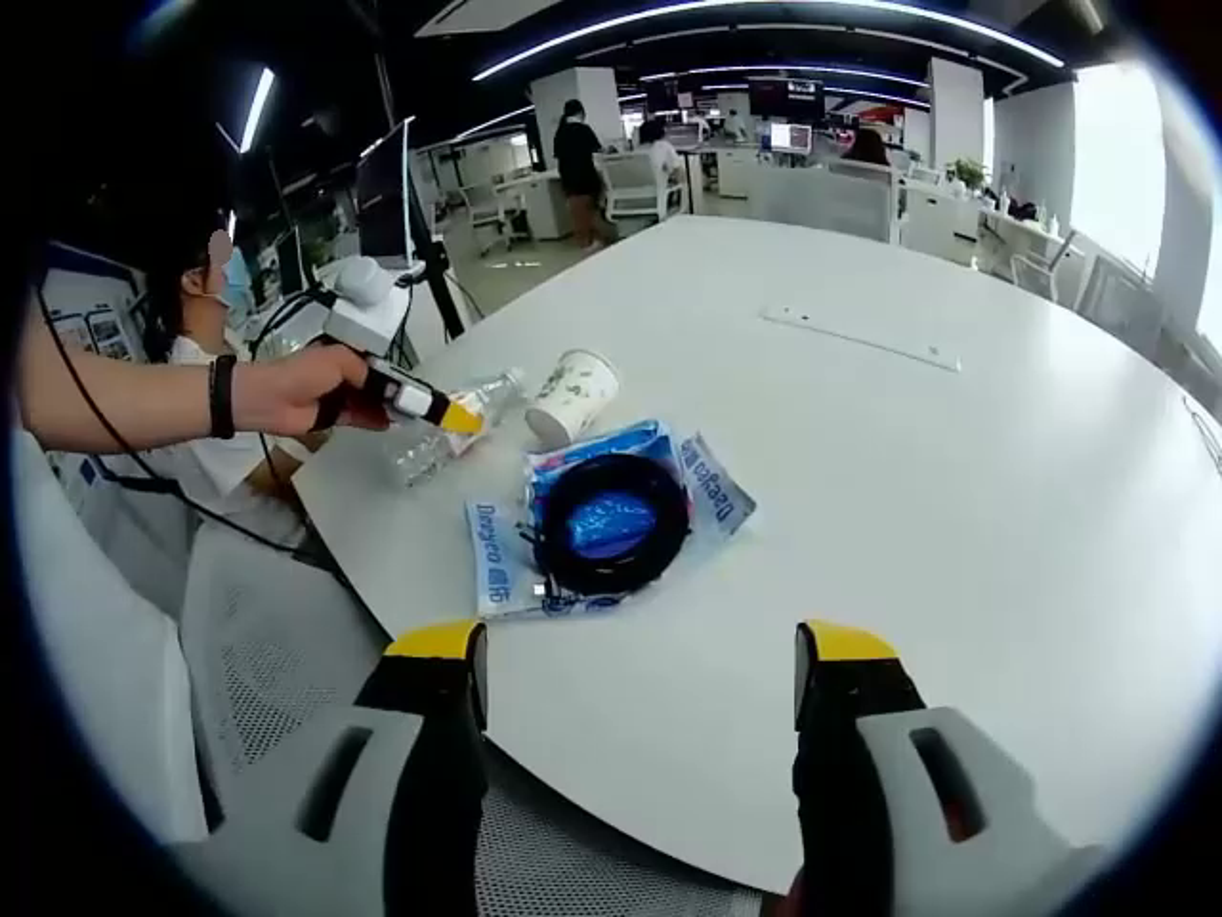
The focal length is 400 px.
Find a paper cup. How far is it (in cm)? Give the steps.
Location: (583, 383)
Edges: (535, 435), (603, 360)
Size in the image = sqrt((603 - 535)^2 + (435 - 360)^2) = 101 px
Real size: about 9.6 cm
Depth = focal length * real size / size in the image = 400 * 9.6 / 101 = 38.0 cm
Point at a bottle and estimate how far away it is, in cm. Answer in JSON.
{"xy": [417, 447], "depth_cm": 39.1}
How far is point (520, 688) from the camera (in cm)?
22.1
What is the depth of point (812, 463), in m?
0.326
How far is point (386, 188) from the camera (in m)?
0.467
